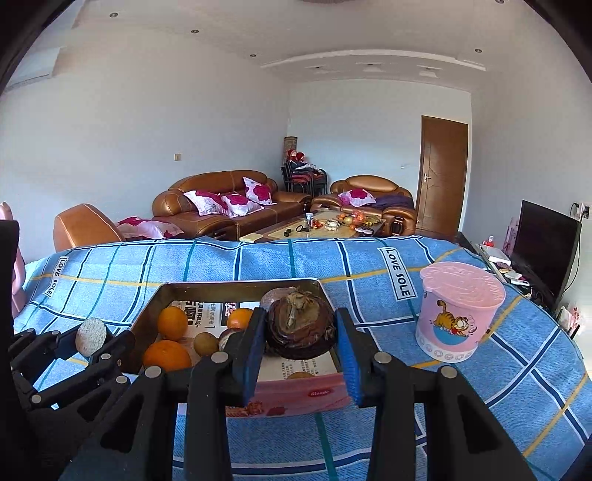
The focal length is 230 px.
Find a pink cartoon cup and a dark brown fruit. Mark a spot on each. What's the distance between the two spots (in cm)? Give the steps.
Pink cartoon cup: pixel (463, 298), depth ≈ 16.8 cm
Dark brown fruit: pixel (299, 328), depth ≈ 10.2 cm
Offset across the image ≈ 15.3 cm
Depth offset = 16.8 - 10.2 = 6.6 cm
Distance = √(offset across the image² + depth offset²) = √(15.3² + 6.6²) = 16.7 cm
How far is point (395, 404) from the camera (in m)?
0.051
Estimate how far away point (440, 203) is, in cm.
345.4
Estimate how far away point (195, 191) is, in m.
2.155
